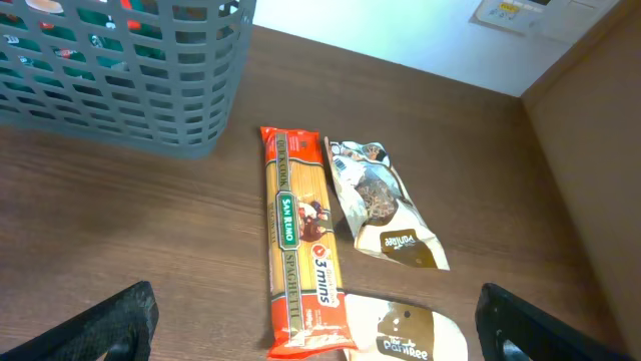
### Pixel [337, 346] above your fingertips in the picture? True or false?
false

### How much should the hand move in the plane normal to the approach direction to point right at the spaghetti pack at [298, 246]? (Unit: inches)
left: 0.9 in, down: 6.4 in

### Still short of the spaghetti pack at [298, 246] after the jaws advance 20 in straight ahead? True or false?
false

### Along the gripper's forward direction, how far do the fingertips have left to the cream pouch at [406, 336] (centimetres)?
20.0 cm

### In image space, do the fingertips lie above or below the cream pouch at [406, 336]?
above

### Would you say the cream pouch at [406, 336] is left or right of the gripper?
right

